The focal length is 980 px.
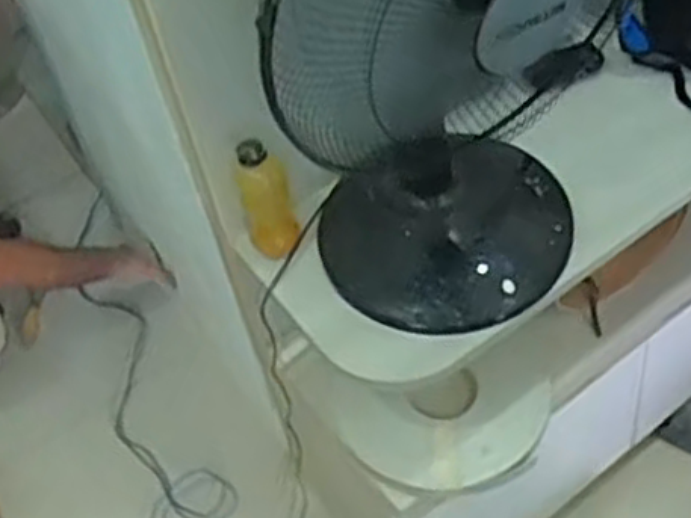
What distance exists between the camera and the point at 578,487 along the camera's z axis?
59.70 inches

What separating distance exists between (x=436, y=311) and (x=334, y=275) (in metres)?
0.129

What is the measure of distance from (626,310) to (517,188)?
10.94 inches

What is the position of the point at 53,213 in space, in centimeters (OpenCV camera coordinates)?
(-59.8, -9.8, 208.5)

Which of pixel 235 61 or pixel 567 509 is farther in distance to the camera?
pixel 567 509

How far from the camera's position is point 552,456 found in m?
1.518

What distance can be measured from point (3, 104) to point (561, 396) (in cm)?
155.2

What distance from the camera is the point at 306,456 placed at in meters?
1.619

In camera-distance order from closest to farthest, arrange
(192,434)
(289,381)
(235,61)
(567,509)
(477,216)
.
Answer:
(235,61) < (477,216) < (289,381) < (567,509) < (192,434)

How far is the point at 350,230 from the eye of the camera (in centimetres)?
111.6

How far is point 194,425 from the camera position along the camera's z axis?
5.618ft

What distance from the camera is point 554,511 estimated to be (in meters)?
1.505

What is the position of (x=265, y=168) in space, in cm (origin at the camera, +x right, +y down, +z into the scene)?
(-8.7, -10.1, 108.4)

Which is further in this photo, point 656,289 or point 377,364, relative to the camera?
point 656,289

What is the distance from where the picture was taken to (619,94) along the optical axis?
1232 mm

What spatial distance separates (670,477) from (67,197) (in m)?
1.329

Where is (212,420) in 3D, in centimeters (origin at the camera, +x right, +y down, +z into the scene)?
(-22.2, 27.1, 172.0)

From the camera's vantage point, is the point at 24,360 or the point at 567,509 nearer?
the point at 567,509

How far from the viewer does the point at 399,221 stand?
3.596 ft

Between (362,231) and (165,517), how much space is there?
2.435ft

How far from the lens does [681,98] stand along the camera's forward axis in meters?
1.237

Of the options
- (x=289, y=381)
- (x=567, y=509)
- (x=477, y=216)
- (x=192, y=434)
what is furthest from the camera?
(x=192, y=434)

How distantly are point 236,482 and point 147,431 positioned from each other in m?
0.197
